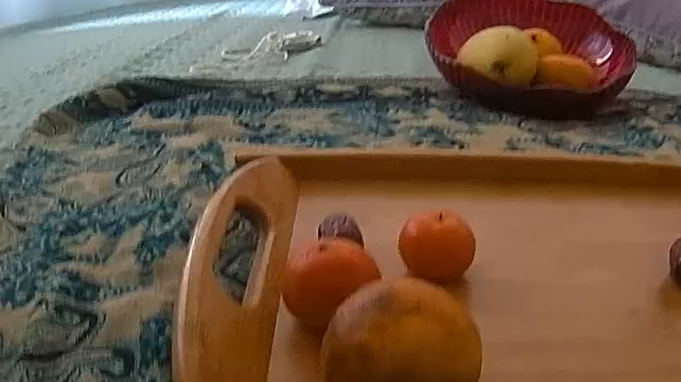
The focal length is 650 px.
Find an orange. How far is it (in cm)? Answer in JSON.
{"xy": [323, 272], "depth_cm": 24.9}
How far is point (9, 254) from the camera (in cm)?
32.9
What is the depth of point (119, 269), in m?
0.315
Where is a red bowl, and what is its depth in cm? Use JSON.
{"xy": [458, 19], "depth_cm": 65.4}
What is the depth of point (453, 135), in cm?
49.8
